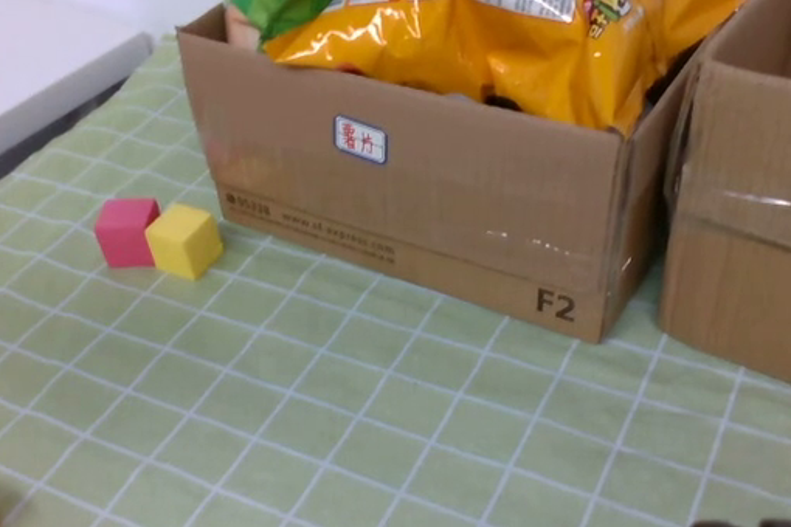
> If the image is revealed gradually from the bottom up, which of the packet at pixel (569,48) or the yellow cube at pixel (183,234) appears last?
the packet
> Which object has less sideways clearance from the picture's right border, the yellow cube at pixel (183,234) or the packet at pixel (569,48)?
the packet
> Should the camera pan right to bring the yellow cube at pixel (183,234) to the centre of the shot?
no
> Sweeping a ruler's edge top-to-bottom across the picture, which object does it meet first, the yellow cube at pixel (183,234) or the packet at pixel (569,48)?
the packet
